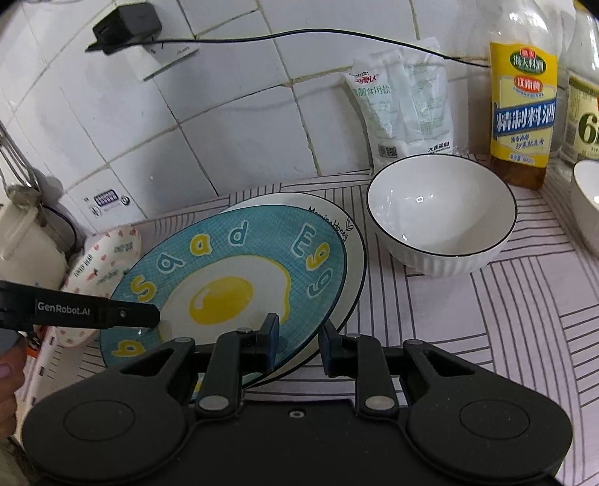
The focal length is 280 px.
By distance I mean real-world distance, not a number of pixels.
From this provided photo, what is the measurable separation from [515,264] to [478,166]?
0.297 ft

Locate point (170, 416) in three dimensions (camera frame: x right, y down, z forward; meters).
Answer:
(-0.027, 0.036, 0.047)

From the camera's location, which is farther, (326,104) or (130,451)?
(326,104)

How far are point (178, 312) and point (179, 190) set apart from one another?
0.249 metres

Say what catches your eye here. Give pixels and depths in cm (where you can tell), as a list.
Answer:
- white ribbed bowl (440, 213): 22.6 cm
- white salt bag (405, 107): 23.9 cm
- white black-rimmed plate (348, 239)
- white container (24, 247)
- white carrot-and-bunny plate (107, 258): 37.4 cm

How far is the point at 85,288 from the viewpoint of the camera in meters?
0.350

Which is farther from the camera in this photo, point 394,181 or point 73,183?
point 73,183

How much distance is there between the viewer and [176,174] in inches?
14.70

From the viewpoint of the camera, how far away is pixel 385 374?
6.8cm

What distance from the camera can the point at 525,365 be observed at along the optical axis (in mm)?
136

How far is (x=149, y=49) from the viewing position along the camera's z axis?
233 millimetres

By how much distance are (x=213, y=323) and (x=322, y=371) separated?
0.279ft

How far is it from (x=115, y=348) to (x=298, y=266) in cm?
14.4

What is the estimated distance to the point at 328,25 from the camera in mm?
224

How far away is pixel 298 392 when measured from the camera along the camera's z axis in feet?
0.588

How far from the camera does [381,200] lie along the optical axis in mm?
221

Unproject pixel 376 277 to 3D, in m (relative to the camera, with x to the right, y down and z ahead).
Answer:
(0.064, 0.028, 0.230)

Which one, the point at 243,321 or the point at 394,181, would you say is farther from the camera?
the point at 394,181
